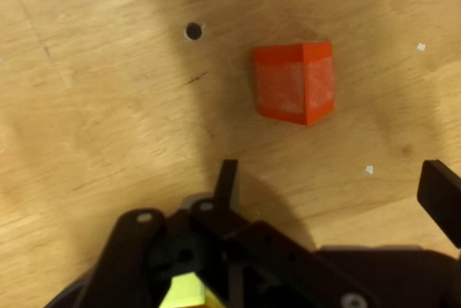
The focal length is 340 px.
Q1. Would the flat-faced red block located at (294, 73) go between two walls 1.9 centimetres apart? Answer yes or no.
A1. no

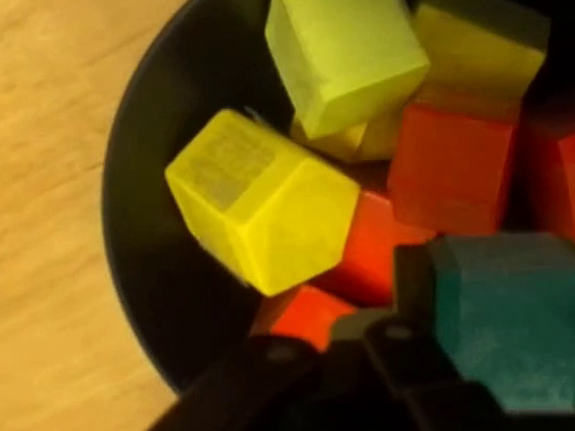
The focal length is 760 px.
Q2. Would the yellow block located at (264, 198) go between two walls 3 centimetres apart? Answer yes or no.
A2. no

